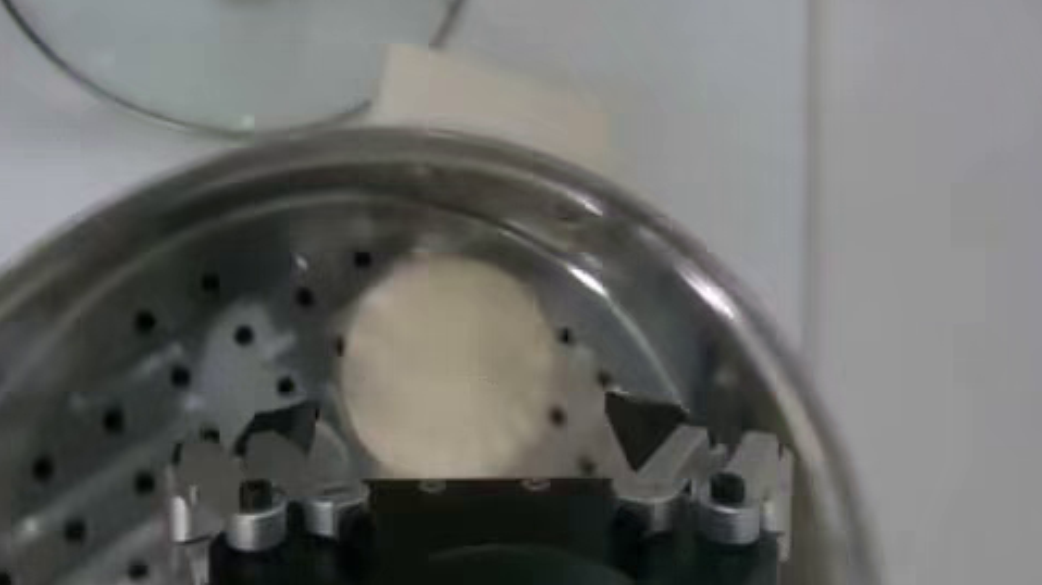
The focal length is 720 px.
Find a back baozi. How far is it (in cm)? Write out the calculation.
Location: (440, 357)
Edge pixels: (340, 367), (560, 367)
Size in the image = 560 − 340 = 220 px
Physical size ≈ 7.8 cm
Depth = focal length × physical size / size in the image = 720 × 7.8 / 220 = 25.5 cm
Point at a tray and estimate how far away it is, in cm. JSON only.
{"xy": [149, 422], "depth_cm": 24.0}
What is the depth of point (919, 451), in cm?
42.7
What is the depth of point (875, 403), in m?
0.42
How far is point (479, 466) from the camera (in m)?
0.24
